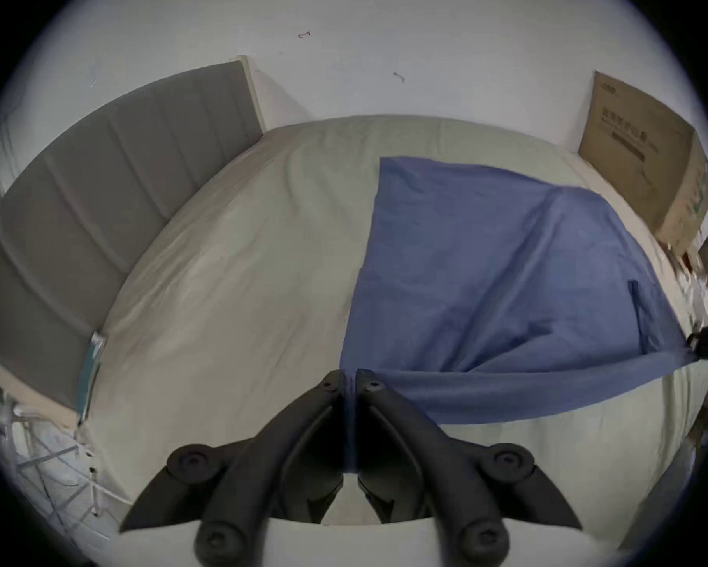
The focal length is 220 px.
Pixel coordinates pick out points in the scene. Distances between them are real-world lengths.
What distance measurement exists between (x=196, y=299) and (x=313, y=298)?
0.162 m

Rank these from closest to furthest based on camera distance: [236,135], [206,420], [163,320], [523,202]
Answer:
1. [206,420]
2. [163,320]
3. [523,202]
4. [236,135]

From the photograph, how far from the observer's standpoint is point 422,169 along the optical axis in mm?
342

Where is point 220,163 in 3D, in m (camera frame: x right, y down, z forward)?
(-0.414, -0.372, 0.543)

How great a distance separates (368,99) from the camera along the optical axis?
2.188ft

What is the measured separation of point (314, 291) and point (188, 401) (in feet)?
0.603

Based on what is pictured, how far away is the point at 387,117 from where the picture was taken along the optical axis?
2.161 ft

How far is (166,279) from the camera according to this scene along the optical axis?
26.9 cm

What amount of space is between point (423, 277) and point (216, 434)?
0.259 meters

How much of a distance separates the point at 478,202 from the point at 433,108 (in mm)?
688

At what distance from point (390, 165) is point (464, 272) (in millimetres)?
258

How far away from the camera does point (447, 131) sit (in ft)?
1.757

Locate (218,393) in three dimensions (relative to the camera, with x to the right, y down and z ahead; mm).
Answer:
(-131, 107, 173)

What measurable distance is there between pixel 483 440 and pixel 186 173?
29.26 inches

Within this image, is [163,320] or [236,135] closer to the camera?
[163,320]

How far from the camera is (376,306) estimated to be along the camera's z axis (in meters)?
0.206

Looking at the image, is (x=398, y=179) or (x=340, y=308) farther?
(x=398, y=179)

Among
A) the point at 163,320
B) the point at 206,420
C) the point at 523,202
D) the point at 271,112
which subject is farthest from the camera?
the point at 271,112

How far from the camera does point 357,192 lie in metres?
0.334

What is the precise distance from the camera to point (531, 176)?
14.15 inches

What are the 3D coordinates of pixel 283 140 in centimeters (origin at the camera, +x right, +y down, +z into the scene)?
(-22.2, -45.5, 59.0)

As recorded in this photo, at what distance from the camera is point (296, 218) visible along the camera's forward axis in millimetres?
307

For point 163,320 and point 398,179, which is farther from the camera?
point 398,179
